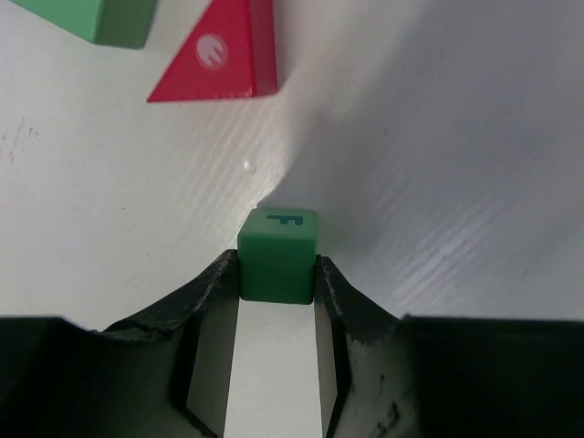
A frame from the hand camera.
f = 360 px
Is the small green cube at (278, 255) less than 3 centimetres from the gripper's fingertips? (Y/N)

Y.

